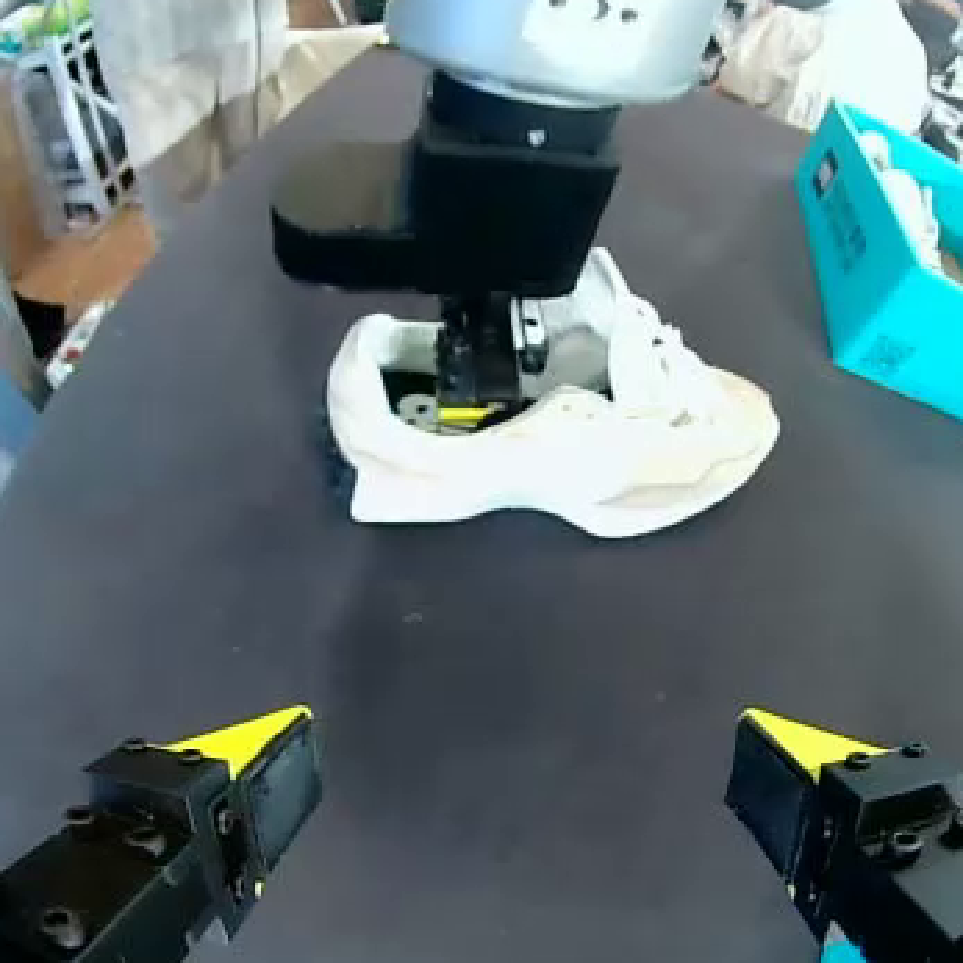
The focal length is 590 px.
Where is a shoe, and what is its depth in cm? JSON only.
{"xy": [639, 434], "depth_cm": 30.9}
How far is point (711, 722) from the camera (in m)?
0.325
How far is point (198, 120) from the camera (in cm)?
74.3
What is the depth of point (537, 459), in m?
0.300
